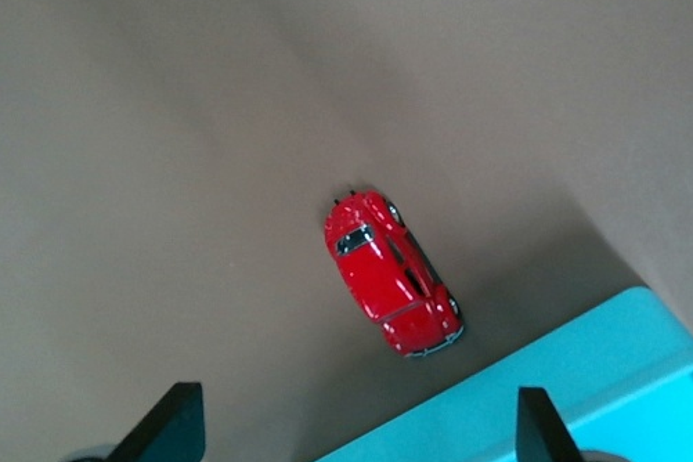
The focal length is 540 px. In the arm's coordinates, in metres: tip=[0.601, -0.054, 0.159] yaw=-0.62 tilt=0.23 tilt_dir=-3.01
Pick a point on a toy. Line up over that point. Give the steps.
Toy: at (389, 275)
Going straight down, the gripper lands at: (423, 234)
Offset right in the picture: about -0.017 m
Offset up in the picture: about -0.021 m
Picture right, in the arm's axes = (cos(yaw), sin(yaw)) = (cos(-0.62), sin(-0.62)) = (0.814, -0.581)
Picture up, in the arm's axes = (-sin(yaw), cos(yaw)) = (0.581, 0.814)
Move = offset right * picture right + offset up * picture up = -0.017 * (0.814, -0.581) + (-0.021) * (0.581, 0.814) = (-0.026, -0.007) m
Target = tip + move = (0.601, -0.054) + (-0.026, -0.007) = (0.575, -0.061) m
Length of the move = sqrt((-0.026)^2 + (-0.007)^2) = 0.027 m
Lined up before the move (within 0.02 m)? 0.027 >= 0.02, so no
